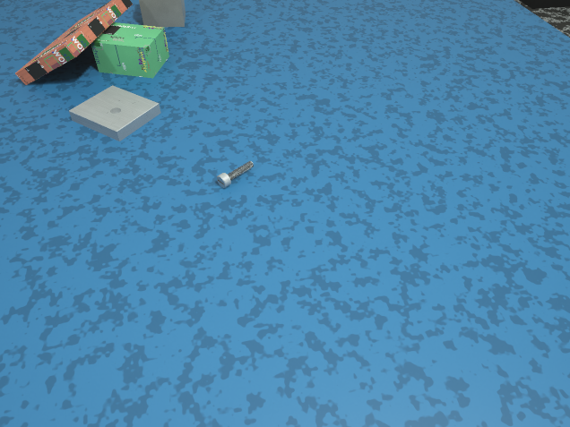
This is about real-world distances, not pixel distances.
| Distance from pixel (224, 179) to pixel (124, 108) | 14 cm |
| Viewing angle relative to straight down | 44° |
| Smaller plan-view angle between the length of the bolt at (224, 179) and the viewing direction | 43° |
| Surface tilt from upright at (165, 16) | 0° |
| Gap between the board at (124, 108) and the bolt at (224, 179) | 11 cm |
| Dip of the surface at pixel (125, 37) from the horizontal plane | 0° |
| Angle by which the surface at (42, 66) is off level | 90° |
